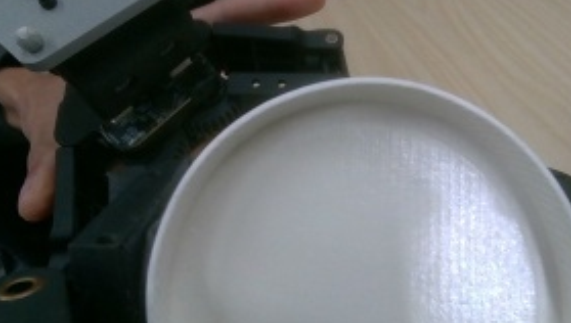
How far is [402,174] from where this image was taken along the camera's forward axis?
0.252 ft

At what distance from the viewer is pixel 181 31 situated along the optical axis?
0.162 metres

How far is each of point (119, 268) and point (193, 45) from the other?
11.8 centimetres

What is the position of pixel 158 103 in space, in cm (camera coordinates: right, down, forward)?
(-4.7, -2.2, 16.9)

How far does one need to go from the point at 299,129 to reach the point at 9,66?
0.230 metres

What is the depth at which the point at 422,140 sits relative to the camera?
0.078m

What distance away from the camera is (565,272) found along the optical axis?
2.74 inches

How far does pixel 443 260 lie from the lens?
74 mm

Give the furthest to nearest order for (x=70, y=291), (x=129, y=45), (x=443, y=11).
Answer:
(x=443, y=11), (x=129, y=45), (x=70, y=291)

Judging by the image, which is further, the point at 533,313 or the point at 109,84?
the point at 109,84

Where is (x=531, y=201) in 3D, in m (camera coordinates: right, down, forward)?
(0.042, 0.007, 0.074)

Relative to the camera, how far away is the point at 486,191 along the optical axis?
7.6 cm

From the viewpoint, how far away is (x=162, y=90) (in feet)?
0.557

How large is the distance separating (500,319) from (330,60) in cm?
14.0

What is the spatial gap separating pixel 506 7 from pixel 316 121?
0.343 metres

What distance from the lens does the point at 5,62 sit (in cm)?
24.4

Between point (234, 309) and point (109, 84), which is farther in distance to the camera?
point (109, 84)

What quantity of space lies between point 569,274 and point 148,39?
0.458 ft

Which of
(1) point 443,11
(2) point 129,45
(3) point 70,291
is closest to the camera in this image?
(3) point 70,291

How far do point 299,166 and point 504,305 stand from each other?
0.136ft

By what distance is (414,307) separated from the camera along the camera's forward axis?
0.073 m

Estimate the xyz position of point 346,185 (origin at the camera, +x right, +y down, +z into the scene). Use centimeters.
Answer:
(1.1, 0.4, 7.7)
